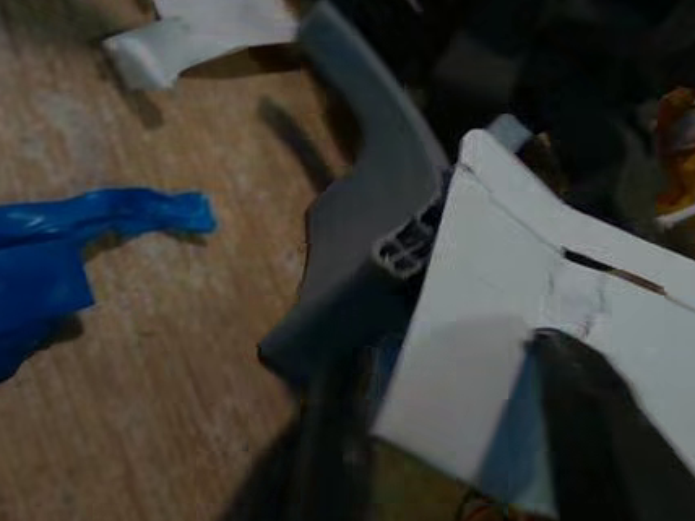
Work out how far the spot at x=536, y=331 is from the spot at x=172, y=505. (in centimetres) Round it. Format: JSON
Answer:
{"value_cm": 8}
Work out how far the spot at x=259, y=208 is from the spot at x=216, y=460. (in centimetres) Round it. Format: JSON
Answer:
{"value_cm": 8}
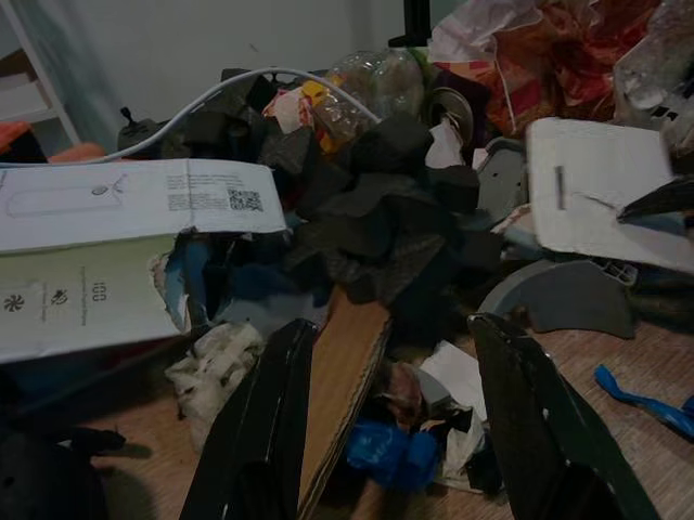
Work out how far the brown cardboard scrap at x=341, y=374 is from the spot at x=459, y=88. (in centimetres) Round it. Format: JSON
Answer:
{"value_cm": 29}
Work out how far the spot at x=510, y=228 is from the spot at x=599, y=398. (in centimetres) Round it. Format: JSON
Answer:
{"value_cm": 10}
